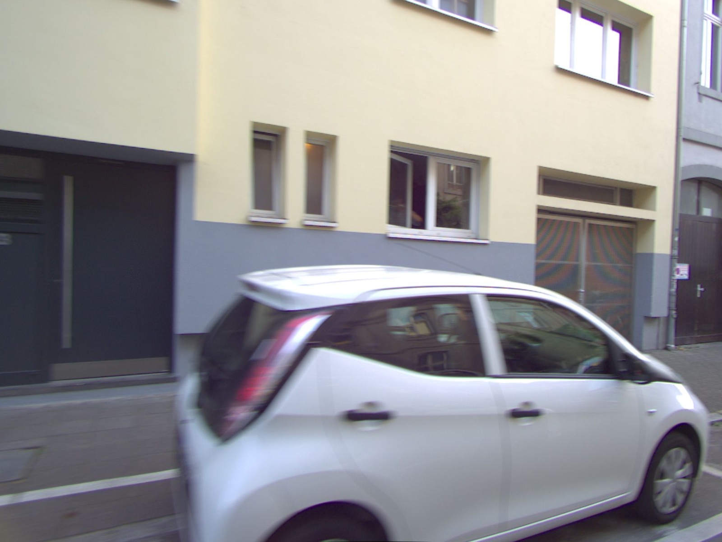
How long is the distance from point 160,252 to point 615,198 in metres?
7.78

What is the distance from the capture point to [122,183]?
185 inches

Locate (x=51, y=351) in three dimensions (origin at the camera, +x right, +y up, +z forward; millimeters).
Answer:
(-3001, -751, 4444)

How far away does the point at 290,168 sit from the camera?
16.9 feet

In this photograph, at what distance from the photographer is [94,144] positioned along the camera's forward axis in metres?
4.20

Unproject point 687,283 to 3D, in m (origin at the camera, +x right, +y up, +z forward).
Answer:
(6.95, -0.26, 9.17)

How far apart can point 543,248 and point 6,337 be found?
7.10 metres

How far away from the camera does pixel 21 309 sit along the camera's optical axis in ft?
14.1

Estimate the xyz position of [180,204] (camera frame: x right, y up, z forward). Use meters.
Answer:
(-1.86, 0.66, 4.67)

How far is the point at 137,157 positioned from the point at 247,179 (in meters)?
1.11

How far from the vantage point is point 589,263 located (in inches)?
306

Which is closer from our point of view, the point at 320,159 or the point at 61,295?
the point at 61,295

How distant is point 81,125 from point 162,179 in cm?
86

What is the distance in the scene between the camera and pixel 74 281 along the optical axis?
14.8 feet

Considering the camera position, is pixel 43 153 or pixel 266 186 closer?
pixel 43 153

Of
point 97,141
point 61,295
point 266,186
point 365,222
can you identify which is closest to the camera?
point 97,141

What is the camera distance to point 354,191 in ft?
18.0

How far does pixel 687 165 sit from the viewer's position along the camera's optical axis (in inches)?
342

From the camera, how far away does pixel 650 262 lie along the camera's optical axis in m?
7.94

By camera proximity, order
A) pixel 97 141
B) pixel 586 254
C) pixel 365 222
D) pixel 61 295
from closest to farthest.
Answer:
pixel 97 141, pixel 61 295, pixel 365 222, pixel 586 254

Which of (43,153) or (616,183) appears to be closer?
(43,153)

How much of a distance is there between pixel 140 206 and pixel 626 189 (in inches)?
323

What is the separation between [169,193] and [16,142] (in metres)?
1.30
